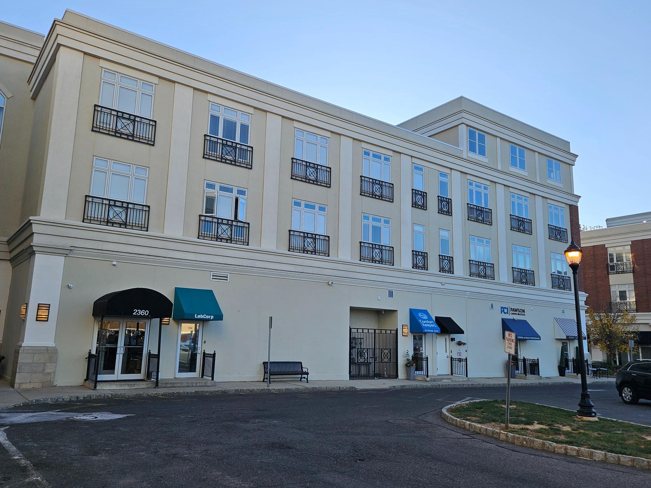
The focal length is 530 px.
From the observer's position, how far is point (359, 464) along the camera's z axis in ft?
28.5

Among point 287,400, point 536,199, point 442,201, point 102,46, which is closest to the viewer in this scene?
point 287,400

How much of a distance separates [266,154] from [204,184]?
358 centimetres

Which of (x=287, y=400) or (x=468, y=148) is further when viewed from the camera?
(x=468, y=148)

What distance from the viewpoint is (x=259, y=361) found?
76.2ft

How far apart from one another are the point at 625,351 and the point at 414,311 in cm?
3031

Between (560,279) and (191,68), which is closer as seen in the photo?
(191,68)

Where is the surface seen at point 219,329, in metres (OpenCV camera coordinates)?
(-4.42, 3.59, 22.22)

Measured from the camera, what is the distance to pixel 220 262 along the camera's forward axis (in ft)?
74.3

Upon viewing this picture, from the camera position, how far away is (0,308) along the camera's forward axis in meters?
24.3

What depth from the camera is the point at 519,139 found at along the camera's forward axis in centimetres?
3787

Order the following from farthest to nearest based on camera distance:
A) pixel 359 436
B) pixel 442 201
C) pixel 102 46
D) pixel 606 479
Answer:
pixel 442 201 → pixel 102 46 → pixel 359 436 → pixel 606 479

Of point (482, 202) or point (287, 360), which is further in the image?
point (482, 202)

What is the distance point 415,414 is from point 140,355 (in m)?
10.8

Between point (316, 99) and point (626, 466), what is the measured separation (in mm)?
21821

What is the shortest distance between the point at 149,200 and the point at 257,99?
293 inches

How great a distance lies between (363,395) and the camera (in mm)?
20347

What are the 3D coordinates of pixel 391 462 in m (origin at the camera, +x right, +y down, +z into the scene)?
(1.12, 3.69, 8.94)

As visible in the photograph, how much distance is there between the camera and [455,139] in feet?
114

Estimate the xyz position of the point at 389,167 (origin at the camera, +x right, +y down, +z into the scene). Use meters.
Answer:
(3.64, -4.39, 30.13)

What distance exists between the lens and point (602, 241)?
5504 cm

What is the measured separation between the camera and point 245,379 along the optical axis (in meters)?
22.7

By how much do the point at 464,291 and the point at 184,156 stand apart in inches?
731
